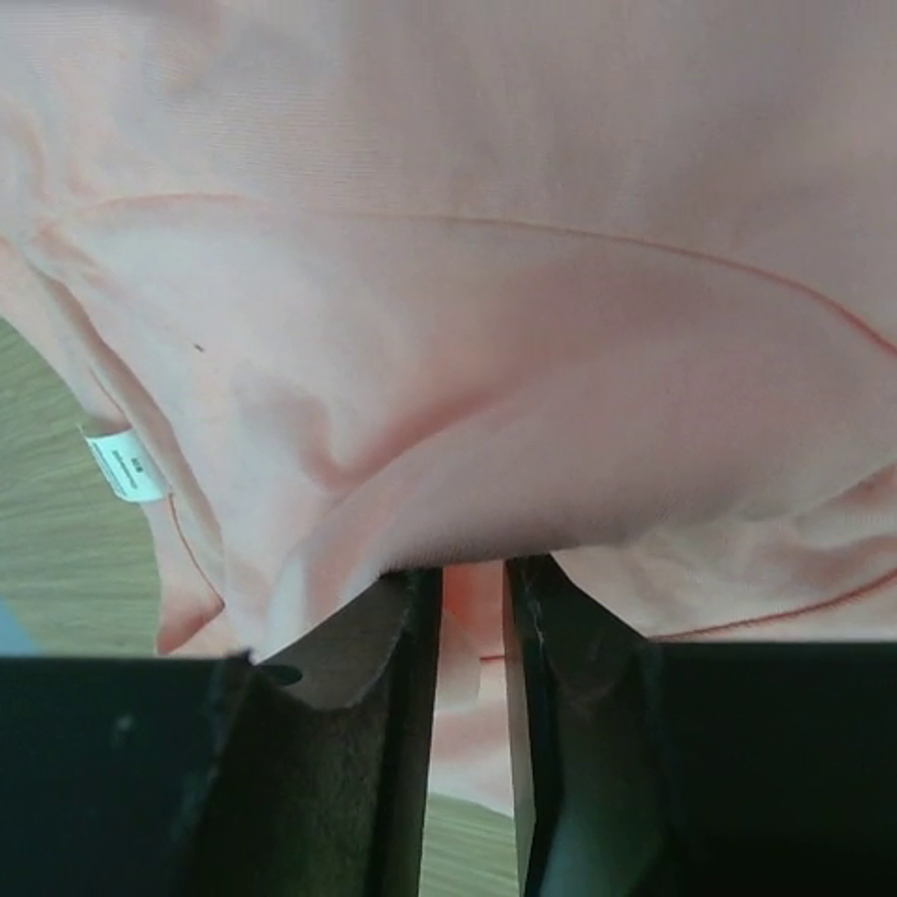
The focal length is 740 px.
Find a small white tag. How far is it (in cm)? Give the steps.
Position in the image: (120, 453)
Edge pixels: (108, 436), (148, 501)
Apparent span = √((148 - 108)² + (501 - 436)²) = 76 px
True span ≈ 2.5 cm
Depth = focal length · true span / apparent span = 740 · 2.5 / 76 = 24.3 cm
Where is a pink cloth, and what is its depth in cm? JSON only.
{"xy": [692, 288], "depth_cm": 11.4}
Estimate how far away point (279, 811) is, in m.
0.041
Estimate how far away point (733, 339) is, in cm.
11.3
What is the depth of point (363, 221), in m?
0.136
